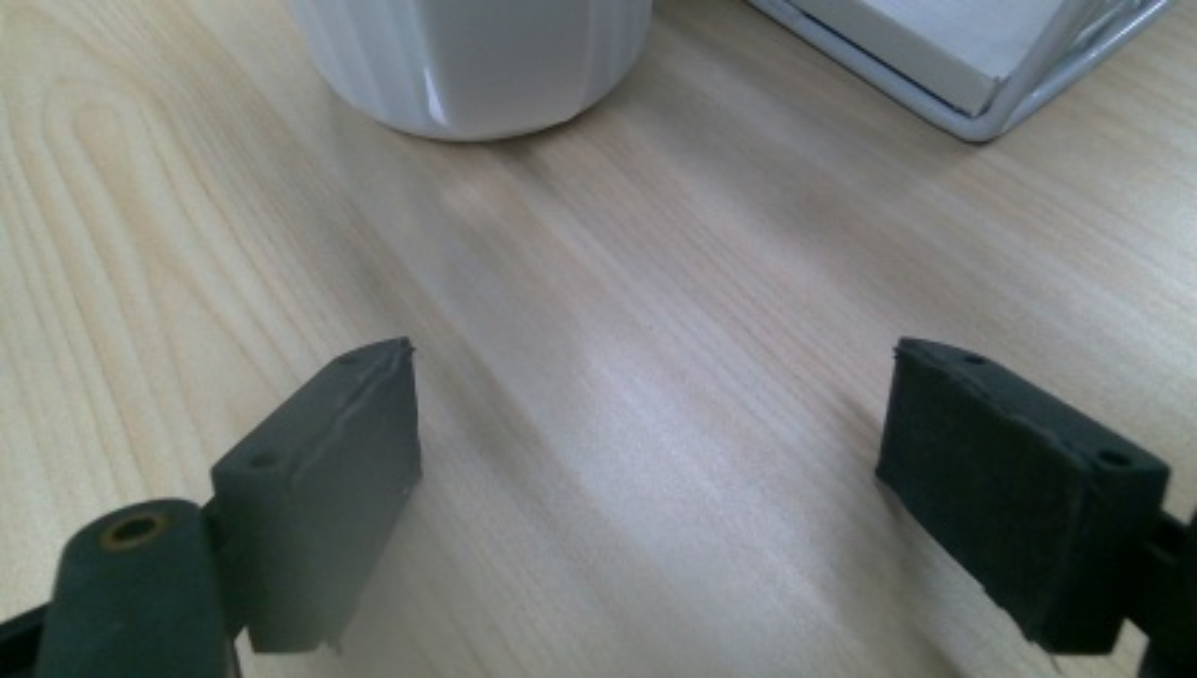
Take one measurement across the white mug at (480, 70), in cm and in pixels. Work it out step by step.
Real size ≈ 6.7 cm
Endpoints: (320, 70), (628, 70)
Size in pixels = 628 - 320 = 308 px
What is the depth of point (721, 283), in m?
0.120
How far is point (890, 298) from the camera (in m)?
0.118
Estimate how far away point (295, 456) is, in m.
0.060
